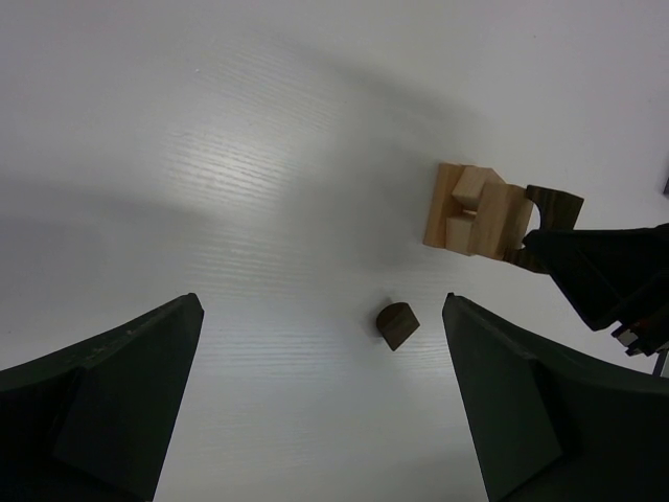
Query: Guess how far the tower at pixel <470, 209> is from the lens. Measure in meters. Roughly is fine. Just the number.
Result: 0.36
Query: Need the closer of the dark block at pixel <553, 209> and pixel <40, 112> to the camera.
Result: pixel <40, 112>
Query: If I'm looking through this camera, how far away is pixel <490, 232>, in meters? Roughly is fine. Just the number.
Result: 0.32
